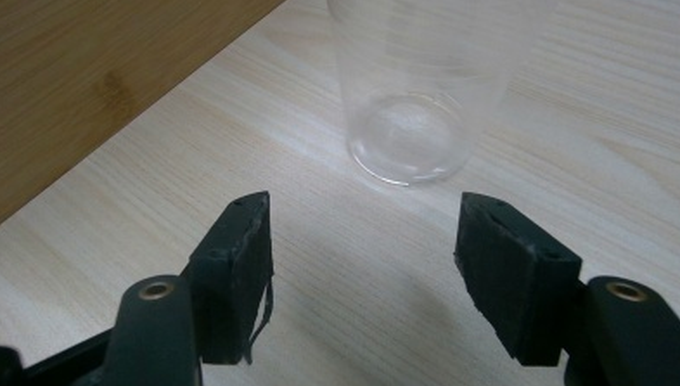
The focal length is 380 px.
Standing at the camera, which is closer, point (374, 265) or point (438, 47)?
point (438, 47)

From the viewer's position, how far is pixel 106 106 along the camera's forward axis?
14.9 centimetres

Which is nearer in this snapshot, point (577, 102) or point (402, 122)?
point (402, 122)

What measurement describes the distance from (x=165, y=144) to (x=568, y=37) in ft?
0.628

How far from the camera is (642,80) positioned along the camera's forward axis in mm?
162

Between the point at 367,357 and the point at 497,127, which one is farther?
the point at 497,127

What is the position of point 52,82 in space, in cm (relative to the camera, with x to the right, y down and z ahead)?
(-10.0, -3.9, 12.8)

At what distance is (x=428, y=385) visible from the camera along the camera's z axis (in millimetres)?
105

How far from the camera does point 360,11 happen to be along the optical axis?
0.283ft

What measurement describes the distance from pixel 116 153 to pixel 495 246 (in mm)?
148

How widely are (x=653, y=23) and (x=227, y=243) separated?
22.6cm

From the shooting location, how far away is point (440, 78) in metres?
0.094

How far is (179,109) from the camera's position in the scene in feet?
0.541

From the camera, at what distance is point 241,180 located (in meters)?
0.144

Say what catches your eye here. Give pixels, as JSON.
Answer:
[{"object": "clear cup", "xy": [416, 90]}]

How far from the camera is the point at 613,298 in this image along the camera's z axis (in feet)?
0.204

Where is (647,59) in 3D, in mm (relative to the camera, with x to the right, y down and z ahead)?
(137, -59, 170)

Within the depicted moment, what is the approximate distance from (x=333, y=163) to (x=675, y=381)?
0.114 meters
